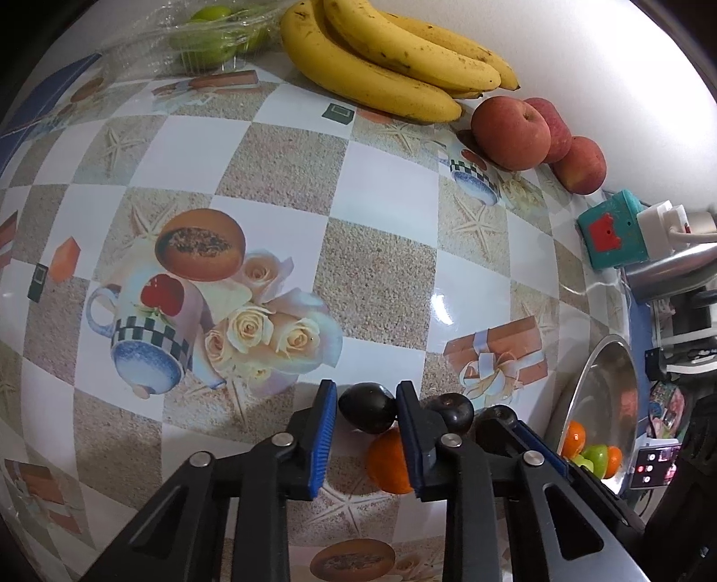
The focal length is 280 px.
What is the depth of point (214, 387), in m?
0.112
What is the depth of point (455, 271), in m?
0.159
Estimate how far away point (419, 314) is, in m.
0.148
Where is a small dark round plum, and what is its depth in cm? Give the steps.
Location: (367, 405)
Edge pixels: (354, 426), (384, 387)
Size in the image = √((384 − 354)² + (426 − 387)²) = 49 px
True size ≈ 2.1 cm
Distance from the camera = focal length × true size / size in the image = 280 × 2.1 / 49 = 12.0 cm
